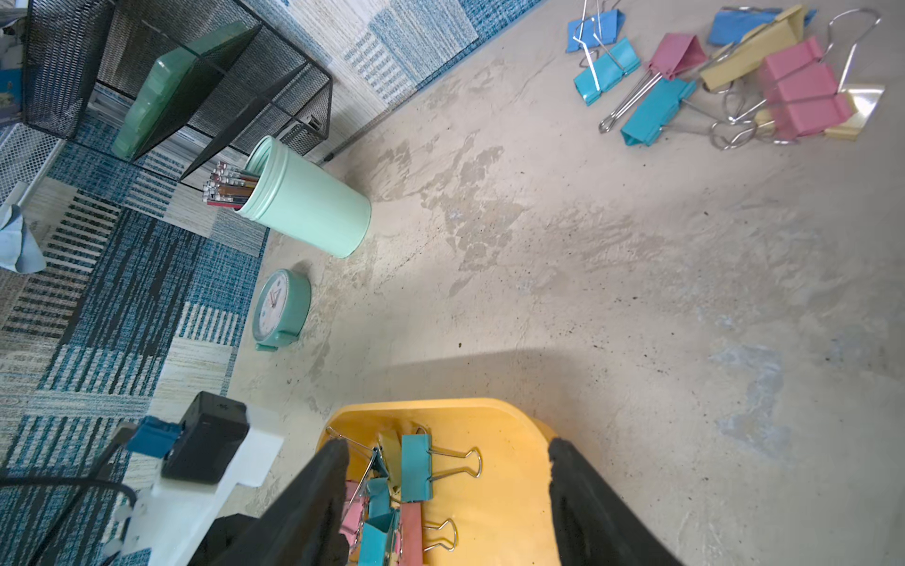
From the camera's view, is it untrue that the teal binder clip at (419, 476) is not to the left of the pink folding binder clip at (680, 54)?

yes

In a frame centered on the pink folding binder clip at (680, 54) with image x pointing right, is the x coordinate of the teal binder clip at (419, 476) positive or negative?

negative

